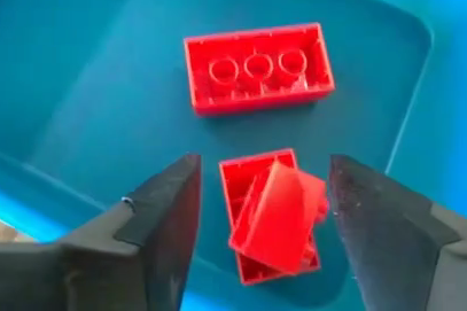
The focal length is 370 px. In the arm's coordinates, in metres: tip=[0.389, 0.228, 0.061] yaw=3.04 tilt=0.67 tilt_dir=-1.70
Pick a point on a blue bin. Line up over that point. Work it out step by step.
Blue bin: at (17, 80)
Where the gripper would land: (265, 182)
Gap right in the image ≈ -0.120 m
Gap up in the image ≈ 0.056 m
Image right, in the arm's axes = (cos(yaw), sin(yaw)) = (cos(3.04), sin(3.04)) = (-0.995, 0.101)
Image up, in the arm's axes = (-sin(yaw), cos(yaw)) = (-0.101, -0.995)
Move = gap right × image right + gap up × image up = -0.120 × (-0.995, 0.101) + 0.056 × (-0.101, -0.995) = (0.114, -0.068) m
New position = tip + move = (0.389, 0.228) + (0.114, -0.068) = (0.503, 0.160) m
Distance to move = √(0.114² + (-0.068)²) = 0.133 m
Lined up to begin with (within 0.02 m)? 0.133 ≥ 0.02, so no
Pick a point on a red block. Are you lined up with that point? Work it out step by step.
Red block: at (277, 210)
Where the gripper would land: (265, 182)
Gap right in the image ≈ 0.004 m
Gap up in the image ≈ -0.010 m
Image right, in the arm's axes = (cos(yaw), sin(yaw)) = (cos(3.04), sin(3.04)) = (-0.995, 0.101)
Image up, in the arm's axes = (-sin(yaw), cos(yaw)) = (-0.101, -0.995)
Move = gap right × image right + gap up × image up = 0.004 × (-0.995, 0.101) + (-0.010) × (-0.101, -0.995) = (-0.003, 0.010) m
New position = tip + move = (0.389, 0.228) + (-0.003, 0.010) = (0.386, 0.238) m
Distance to move = √((-0.003)² + 0.010²) = 0.010 m
Lined up (within 0.02 m)? 0.010 < 0.02, so yes
